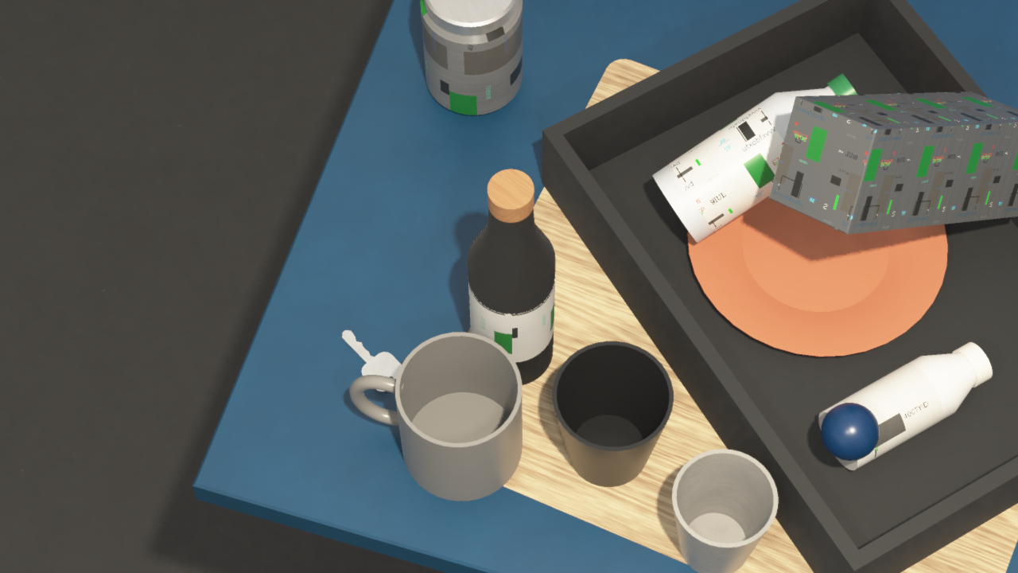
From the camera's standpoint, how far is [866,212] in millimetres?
1370

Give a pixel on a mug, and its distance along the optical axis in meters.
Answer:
(454, 409), 1.493 meters

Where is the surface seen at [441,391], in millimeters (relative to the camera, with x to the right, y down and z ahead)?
(-49, 76, 1491)

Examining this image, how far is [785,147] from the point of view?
4.573 feet

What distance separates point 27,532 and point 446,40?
1.178 m

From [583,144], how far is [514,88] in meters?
0.093

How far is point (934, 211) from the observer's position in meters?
1.427

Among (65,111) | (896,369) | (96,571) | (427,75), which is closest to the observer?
(896,369)

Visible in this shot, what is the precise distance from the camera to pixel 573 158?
150.9cm

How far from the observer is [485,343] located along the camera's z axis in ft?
4.656

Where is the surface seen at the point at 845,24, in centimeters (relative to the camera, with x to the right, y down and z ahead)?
(26.5, -20.7, 162.3)

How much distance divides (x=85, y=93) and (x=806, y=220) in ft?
4.772

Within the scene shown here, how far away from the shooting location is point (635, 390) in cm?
145.4

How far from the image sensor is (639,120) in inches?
61.68

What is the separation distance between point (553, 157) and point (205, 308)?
116.5cm

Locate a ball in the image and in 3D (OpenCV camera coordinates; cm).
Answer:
(850, 431), at (23.1, 9.8, 139.3)

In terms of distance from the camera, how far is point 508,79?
1.588m

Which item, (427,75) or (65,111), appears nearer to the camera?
(427,75)

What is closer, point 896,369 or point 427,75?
point 896,369
